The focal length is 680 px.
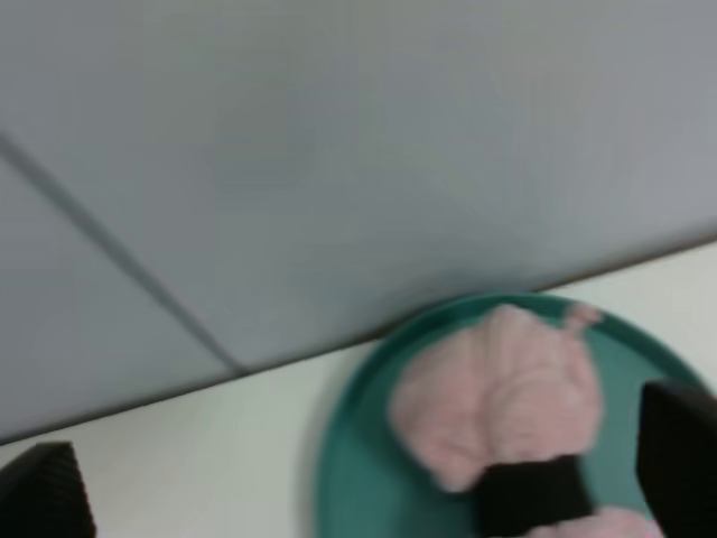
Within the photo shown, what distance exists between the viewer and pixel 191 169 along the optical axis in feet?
0.79

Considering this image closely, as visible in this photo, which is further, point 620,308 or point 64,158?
point 620,308

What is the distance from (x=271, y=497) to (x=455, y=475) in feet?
0.29

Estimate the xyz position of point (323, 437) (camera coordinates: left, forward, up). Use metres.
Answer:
(0.018, 0.349, -0.089)

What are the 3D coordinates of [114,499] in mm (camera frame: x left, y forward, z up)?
(117, 332, -113)

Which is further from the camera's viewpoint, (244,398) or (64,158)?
(244,398)

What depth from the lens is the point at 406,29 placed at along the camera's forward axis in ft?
0.71

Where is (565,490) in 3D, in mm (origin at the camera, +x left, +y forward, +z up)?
(-87, 289, -95)

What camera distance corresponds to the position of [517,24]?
0.23 m

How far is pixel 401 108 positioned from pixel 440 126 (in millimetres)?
20

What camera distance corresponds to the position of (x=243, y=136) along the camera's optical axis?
0.23 meters

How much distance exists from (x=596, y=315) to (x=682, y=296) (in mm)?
50

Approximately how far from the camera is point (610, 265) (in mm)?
395

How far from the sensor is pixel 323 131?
240 mm

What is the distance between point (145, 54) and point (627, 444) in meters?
0.29

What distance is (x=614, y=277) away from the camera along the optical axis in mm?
386

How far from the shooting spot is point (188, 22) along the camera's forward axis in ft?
0.64

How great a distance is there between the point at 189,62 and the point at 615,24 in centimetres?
14.4

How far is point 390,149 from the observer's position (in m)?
0.26

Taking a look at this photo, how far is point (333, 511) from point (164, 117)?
20.9 cm

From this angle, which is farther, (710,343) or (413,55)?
(710,343)
